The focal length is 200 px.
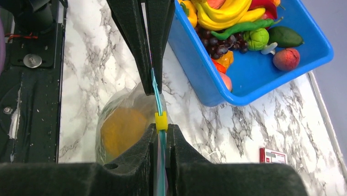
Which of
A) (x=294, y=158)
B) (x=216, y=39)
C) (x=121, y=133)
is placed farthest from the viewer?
(x=294, y=158)

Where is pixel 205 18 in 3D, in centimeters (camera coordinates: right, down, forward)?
(7.1, -17.6, 43.8)

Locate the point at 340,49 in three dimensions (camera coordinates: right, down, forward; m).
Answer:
(0.503, -0.148, 0.594)

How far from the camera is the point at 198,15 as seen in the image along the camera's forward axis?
44.4 centimetres

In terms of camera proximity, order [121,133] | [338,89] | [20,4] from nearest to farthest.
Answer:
[121,133]
[20,4]
[338,89]

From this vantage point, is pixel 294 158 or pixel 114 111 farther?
pixel 294 158

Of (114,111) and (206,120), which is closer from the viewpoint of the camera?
(114,111)

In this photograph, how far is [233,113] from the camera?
1.613ft

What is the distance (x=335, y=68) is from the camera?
1.981 feet

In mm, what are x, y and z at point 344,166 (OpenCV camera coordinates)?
(494, 198, 560)

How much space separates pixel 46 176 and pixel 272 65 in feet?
2.131

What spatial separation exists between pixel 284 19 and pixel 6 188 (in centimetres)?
67.8

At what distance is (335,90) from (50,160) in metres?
0.770

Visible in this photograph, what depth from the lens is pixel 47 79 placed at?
0.375 m

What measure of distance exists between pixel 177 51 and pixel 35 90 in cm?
29.7

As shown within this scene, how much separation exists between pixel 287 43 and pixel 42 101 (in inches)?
23.66

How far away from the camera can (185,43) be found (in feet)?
1.341

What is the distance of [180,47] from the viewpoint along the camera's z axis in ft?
1.447

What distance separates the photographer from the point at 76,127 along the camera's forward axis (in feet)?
1.191

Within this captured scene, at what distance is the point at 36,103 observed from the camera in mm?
354

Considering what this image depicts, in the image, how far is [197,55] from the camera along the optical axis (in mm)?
367

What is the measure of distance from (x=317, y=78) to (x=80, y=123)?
72.1 cm
